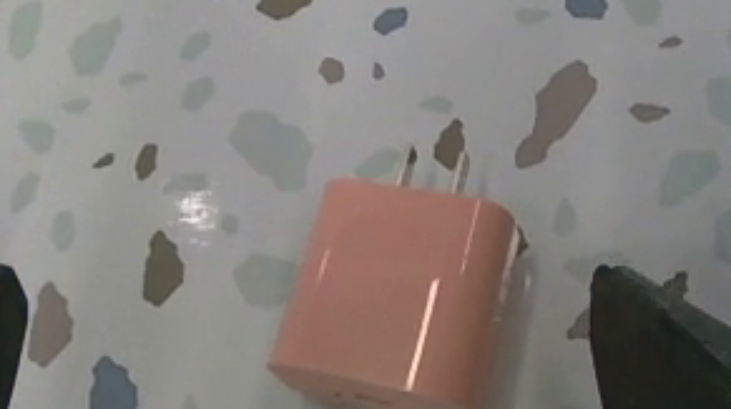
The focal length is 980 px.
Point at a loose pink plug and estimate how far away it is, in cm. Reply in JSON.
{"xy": [393, 302], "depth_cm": 19.1}
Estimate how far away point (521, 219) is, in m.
0.22
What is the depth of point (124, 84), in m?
0.27
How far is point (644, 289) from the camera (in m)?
0.13
